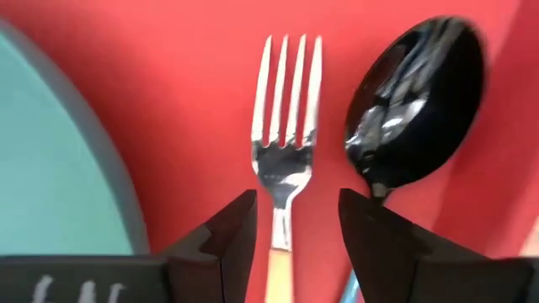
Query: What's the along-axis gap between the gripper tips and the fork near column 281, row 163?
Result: 10 millimeters or so.
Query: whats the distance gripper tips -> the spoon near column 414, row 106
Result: Approximately 54 millimeters.
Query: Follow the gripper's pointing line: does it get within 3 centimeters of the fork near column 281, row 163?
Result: yes
